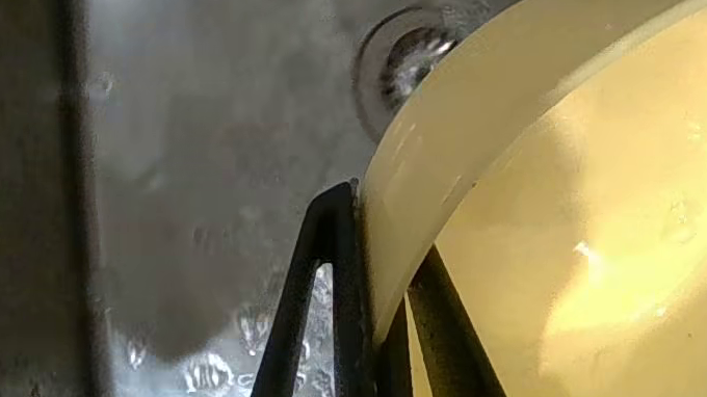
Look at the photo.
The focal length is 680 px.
Q1. What's the z-distance of point (74,265) from the camera? Answer in mm. Leave out the unit.
A1. 379

Q2. Checking: how far is the wet bowl at (663,273) from my camera right now? Answer in mm. Leave out the unit.
A2. 174

Q3. camera to point (219,354) distance pls
Answer in mm. Leave out the unit.
A3. 409

Q4. What's the z-distance of point (225,4) from the camera? Answer in mm. Leave out the unit.
A4. 454

Q5. Compute the depth of point (597,356) in camera coordinates. Answer in mm. Leave out the unit.
A5. 174

Q6. am i right that point (628,337) is further from camera than point (294,108)
A6. no

Q7. Not the pixel distance, the real one: how far is point (597,356) from the wet bowl at (663,273)? Answer in mm. Leave out the unit.
A7. 26

